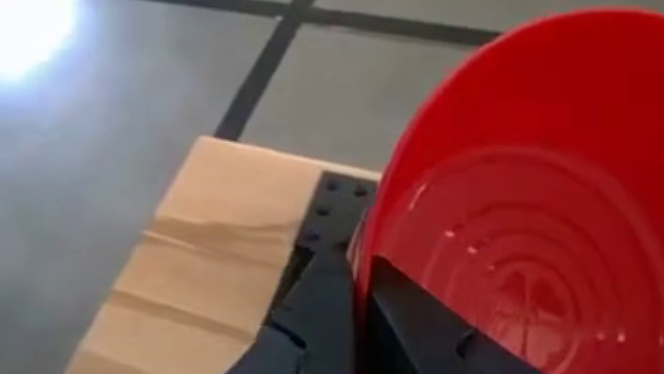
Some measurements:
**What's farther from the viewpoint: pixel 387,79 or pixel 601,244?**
pixel 387,79

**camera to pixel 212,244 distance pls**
0.416 m

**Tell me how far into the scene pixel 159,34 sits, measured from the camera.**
1.882 m

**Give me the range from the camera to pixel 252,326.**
0.380 m

